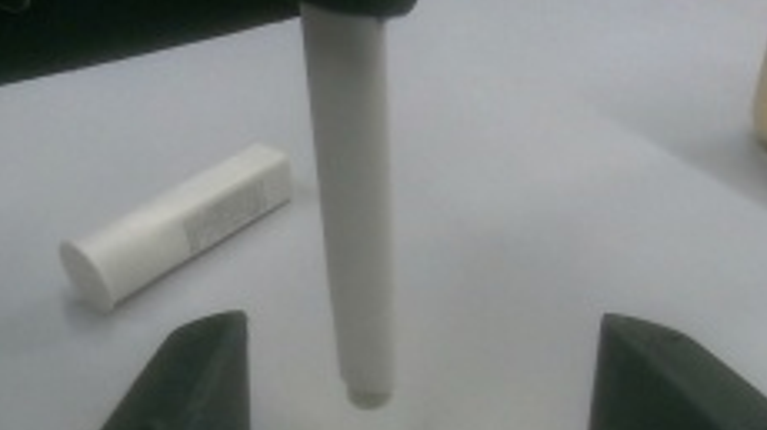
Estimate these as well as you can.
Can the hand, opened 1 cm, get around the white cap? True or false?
false
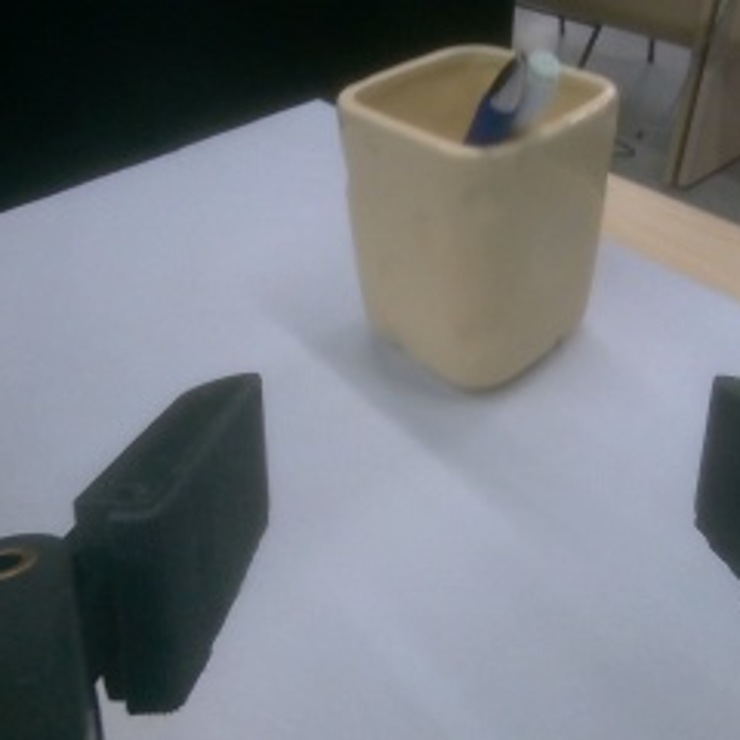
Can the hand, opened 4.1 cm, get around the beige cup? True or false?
false
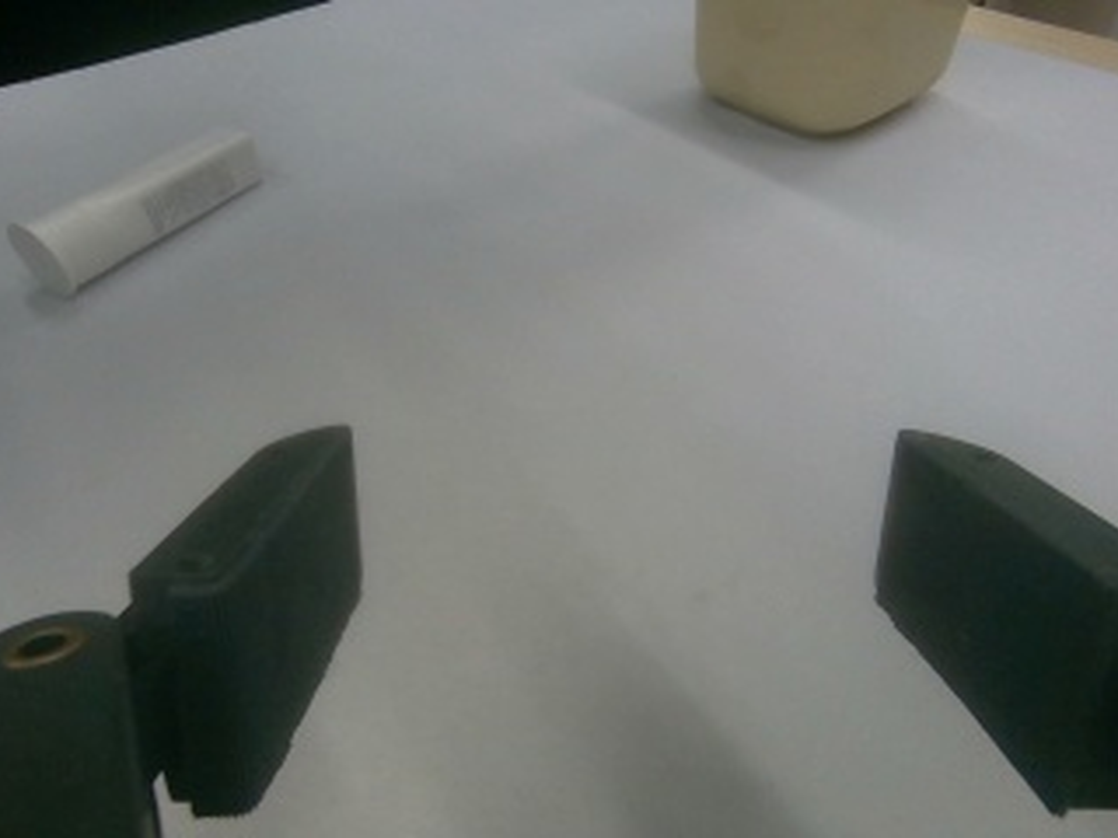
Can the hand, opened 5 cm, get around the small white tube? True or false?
true
